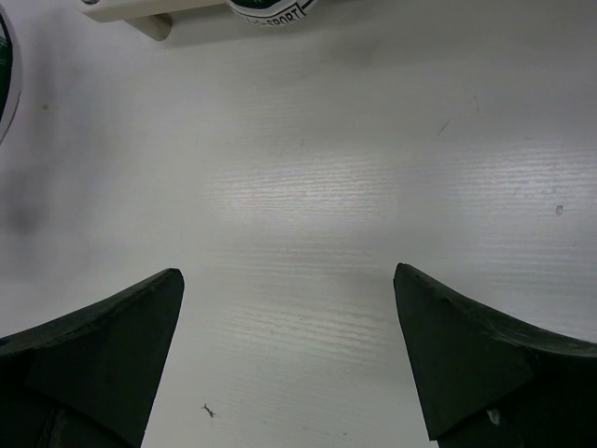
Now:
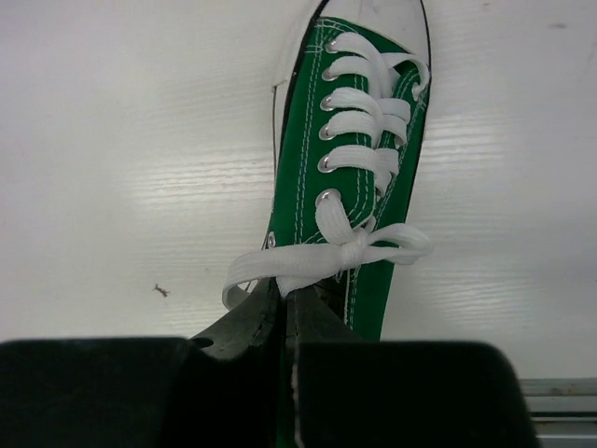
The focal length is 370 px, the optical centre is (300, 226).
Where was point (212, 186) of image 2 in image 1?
[261, 330]
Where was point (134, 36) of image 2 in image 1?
[208, 181]
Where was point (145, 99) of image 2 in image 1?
[211, 239]
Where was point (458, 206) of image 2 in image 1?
hidden
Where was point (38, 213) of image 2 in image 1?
hidden
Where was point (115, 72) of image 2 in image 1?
[189, 210]
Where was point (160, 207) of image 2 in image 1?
[215, 338]
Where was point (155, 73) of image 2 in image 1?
[222, 217]
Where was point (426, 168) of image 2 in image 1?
hidden
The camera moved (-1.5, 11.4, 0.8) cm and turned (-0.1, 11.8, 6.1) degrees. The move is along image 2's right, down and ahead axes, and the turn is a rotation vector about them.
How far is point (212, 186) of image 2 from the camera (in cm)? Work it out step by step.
Match in image 1: (261, 330)
Lens distortion: small
Corrected for the turn = (261, 330) rotated by (0.1, -11.8, -6.1) degrees = (193, 341)
Parallax in y = 341 − 186 = 155 px
Pixels from centre = 341 − 226 = 115 px
Depth = (focal length × move down − pixels from centre × move ahead) / parallax = (370 × 11.4 − 115 × 0.8) / 155 = (4218 − 92) / 155 = 4126 / 155 = 26.6 cm
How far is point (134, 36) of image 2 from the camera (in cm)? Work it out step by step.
Match in image 1: (208, 181)
Lens distortion: small
Corrected for the turn = (208, 181) rotated by (0.1, -11.8, -6.1) degrees = (117, 192)
Parallax in y = 192 − 36 = 156 px
Pixels from centre = 192 − 226 = -34 px
Depth = (focal length × move down − pixels from centre × move ahead) / parallax = (370 × 11.4 − (-34) × 0.8) / 156 = (4218 − (-27.2)) / 156 = 4245.2 / 156 = 27.2 cm
